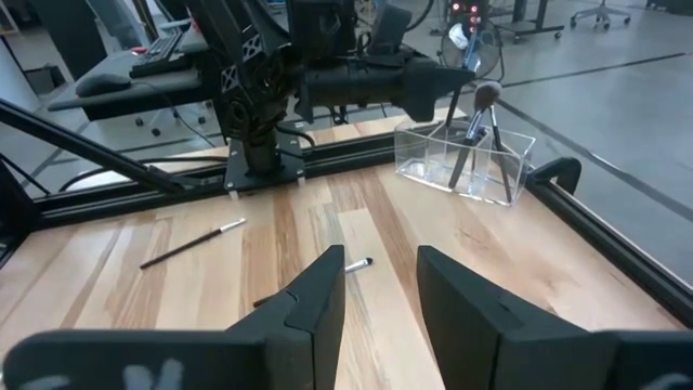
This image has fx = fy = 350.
1. distance from camera to point (610, 35)? [millimetres] No need to be exact. Answer in JSON.
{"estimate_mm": 4123}
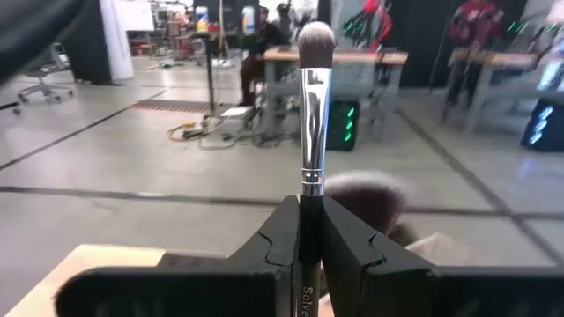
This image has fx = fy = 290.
2. distance from camera to point (509, 65)? [millimetres] No need to be exact. Answer in JSON.
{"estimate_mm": 2797}
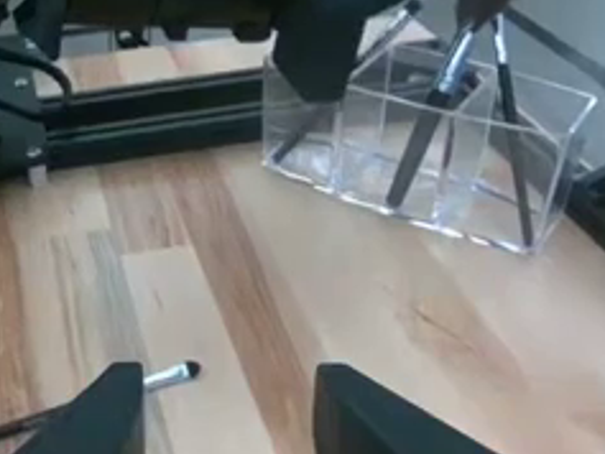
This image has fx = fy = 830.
3. distance from camera to point (111, 113)? [millimetres] No need to be exact. Answer in JSON.
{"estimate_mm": 583}
